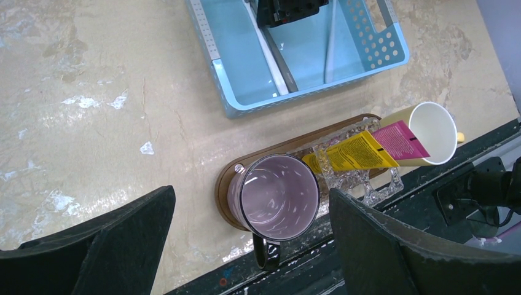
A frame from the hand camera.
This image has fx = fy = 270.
[request] The basket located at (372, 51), left or right of the fingertips, and how much? Round it. Say it as you would aloud.
[reply] right by nineteen centimetres
[request] gripper pushed 14 centimetres where it points... still short of the basket?
[reply] yes
[request] Is 14 centimetres more than the distance from the fingertips to the tray located at (284, 147)?
[reply] no
